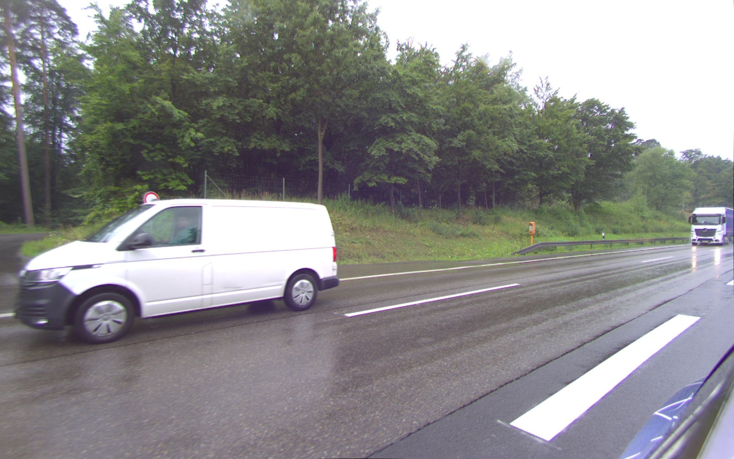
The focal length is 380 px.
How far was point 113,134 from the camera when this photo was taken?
19350 mm

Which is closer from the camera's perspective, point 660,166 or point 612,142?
point 612,142

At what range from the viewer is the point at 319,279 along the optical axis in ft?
23.3

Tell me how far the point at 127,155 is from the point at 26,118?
134 feet

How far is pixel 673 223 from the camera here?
2146 inches

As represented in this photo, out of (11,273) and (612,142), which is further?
(612,142)

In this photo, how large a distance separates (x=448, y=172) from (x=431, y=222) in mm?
13246

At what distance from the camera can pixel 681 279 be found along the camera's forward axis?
1118 centimetres

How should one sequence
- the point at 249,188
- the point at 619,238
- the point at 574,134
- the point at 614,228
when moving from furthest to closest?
the point at 614,228
the point at 574,134
the point at 619,238
the point at 249,188

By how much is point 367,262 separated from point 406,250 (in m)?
3.14

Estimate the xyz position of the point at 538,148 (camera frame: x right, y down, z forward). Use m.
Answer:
(16.14, -6.74, 34.74)

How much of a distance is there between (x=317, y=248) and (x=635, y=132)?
5184 cm

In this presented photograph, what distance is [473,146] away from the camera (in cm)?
2751

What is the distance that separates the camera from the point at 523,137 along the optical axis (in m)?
36.1

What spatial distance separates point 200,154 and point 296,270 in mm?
20549

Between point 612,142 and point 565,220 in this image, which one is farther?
point 612,142

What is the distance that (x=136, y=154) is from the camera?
765 inches

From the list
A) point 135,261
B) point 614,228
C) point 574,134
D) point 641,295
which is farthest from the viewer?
point 614,228

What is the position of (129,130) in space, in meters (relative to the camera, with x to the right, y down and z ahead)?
(-12.35, -4.84, 20.12)

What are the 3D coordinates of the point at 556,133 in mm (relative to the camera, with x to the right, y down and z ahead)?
(18380, -8343, 35923)

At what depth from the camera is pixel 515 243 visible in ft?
85.1

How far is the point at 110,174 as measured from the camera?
21576 mm

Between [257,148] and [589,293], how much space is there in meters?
18.5
